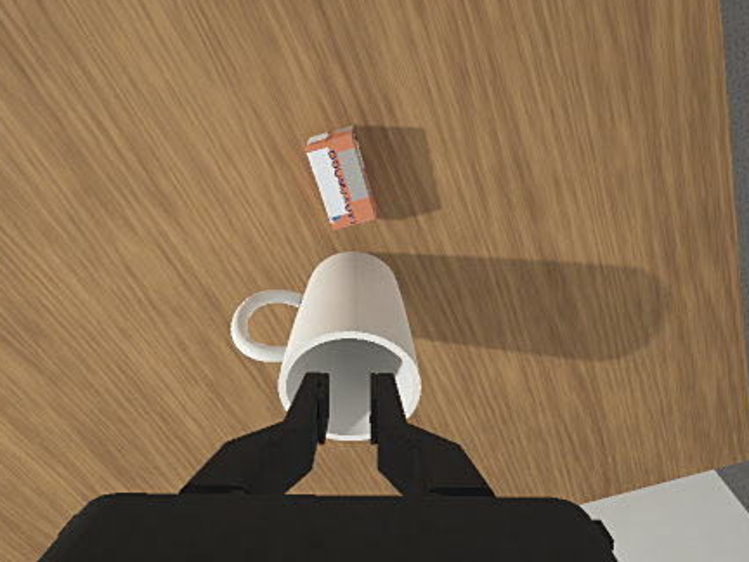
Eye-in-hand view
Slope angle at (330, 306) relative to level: 88 degrees
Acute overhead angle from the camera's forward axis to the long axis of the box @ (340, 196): 13 degrees
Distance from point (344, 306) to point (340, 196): 8 centimetres
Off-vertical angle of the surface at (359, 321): 1 degree
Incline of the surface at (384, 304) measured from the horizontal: 87 degrees
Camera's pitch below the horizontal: 60 degrees
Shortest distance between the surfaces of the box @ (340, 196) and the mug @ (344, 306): 3 centimetres
